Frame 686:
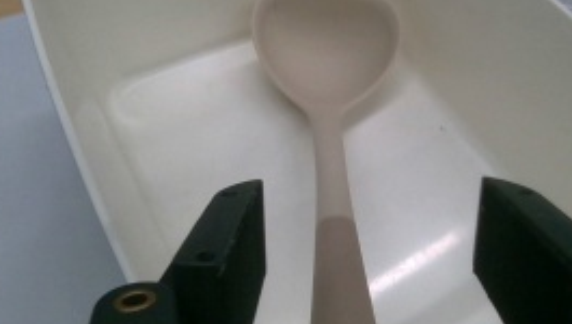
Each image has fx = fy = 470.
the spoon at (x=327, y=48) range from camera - 287 mm
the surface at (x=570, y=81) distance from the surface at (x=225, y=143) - 179 mm
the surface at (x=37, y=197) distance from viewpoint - 249 mm
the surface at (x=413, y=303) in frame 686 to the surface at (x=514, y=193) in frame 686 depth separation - 132 mm
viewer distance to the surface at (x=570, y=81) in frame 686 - 209 mm
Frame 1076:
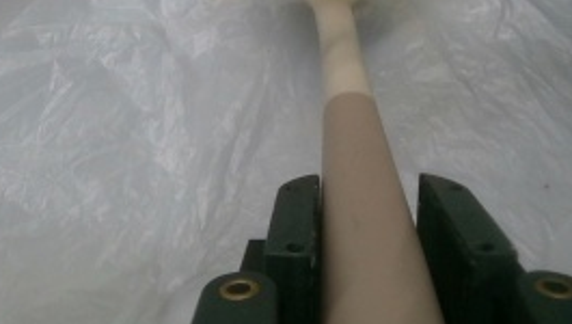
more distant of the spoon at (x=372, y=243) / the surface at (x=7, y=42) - the surface at (x=7, y=42)
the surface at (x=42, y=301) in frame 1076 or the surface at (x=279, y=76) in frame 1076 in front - the surface at (x=42, y=301) in frame 1076
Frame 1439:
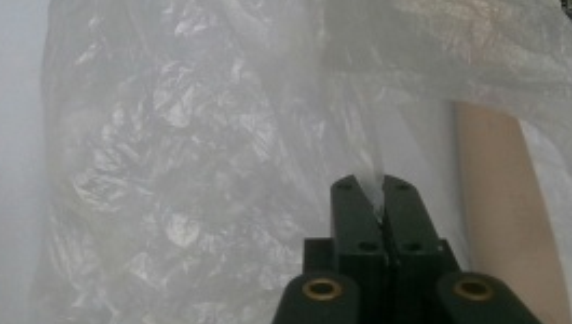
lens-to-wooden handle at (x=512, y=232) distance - 116 mm
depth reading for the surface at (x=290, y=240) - 121 mm
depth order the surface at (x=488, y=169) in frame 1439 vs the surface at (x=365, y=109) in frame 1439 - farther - the surface at (x=365, y=109) in frame 1439
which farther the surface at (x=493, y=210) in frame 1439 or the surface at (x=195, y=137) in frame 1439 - the surface at (x=195, y=137) in frame 1439
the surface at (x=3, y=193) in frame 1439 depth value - 139 mm
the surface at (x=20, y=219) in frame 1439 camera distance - 135 mm
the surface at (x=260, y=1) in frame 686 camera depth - 275 mm
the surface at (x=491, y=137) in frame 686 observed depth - 263 mm
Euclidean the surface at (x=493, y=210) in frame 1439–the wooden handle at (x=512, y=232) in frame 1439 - 9 mm
